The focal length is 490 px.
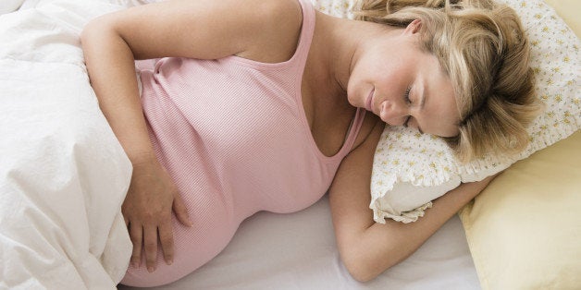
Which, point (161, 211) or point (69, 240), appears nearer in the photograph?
point (69, 240)

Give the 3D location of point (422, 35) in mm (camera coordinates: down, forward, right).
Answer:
(-239, 1067, 287)

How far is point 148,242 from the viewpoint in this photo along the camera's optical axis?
1024 mm

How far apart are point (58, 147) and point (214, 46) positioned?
382 millimetres

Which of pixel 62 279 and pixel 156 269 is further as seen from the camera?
pixel 156 269

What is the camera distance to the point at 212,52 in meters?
1.06

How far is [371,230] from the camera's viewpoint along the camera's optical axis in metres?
1.17

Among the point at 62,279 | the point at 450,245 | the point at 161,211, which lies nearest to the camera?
the point at 62,279

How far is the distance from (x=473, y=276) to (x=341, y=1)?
79 cm

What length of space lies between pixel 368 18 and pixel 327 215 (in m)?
0.51

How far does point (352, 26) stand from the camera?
3.89 feet

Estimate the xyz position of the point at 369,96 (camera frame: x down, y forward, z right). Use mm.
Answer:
(-106, 1072, 173)

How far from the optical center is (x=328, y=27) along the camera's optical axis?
119 cm

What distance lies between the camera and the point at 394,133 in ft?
3.99

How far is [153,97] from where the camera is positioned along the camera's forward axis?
1116 millimetres

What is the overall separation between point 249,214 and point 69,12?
0.65 metres

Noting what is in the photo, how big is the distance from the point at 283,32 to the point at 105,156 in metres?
0.46

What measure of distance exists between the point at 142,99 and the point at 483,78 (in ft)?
2.45

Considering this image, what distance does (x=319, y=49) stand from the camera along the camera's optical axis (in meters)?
1.17

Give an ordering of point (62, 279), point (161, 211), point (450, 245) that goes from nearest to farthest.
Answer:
point (62, 279)
point (161, 211)
point (450, 245)

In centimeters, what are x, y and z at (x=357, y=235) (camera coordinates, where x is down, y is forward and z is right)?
(22, 117, 16)

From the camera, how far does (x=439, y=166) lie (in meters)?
1.12

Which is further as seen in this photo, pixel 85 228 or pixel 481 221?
pixel 481 221
